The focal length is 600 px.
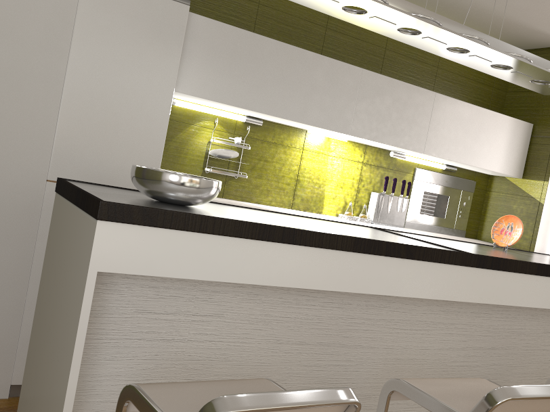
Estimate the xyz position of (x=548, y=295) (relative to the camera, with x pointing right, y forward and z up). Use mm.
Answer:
(1210, 2647, -398)

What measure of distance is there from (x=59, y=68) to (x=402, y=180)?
2.64 metres

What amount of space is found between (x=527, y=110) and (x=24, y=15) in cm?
373

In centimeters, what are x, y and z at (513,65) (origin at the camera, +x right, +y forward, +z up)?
(108, 271, 64)

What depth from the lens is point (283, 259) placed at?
6.38ft

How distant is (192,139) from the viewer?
144 inches

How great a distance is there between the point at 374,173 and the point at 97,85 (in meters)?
2.20

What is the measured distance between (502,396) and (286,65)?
2420 mm

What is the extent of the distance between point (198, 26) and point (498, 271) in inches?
77.7

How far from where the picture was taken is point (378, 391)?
251 cm

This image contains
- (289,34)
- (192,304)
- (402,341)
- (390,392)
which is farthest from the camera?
(289,34)

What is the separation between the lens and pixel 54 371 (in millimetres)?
1815

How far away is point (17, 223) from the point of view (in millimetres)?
2801

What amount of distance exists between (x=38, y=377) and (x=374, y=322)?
4.18ft

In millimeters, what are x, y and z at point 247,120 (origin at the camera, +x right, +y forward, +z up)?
(-173, 3780, 537)

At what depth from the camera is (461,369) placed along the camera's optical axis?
274cm

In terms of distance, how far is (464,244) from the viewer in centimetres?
302

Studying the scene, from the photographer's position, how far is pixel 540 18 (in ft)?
13.2

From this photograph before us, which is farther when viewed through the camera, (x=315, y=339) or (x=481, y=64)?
(x=481, y=64)

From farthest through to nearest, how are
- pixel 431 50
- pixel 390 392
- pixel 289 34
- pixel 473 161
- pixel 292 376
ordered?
pixel 473 161 → pixel 289 34 → pixel 431 50 → pixel 292 376 → pixel 390 392

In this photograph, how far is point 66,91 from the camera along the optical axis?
2.83 m

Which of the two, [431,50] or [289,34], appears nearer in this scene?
[431,50]

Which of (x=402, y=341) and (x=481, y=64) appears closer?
(x=402, y=341)
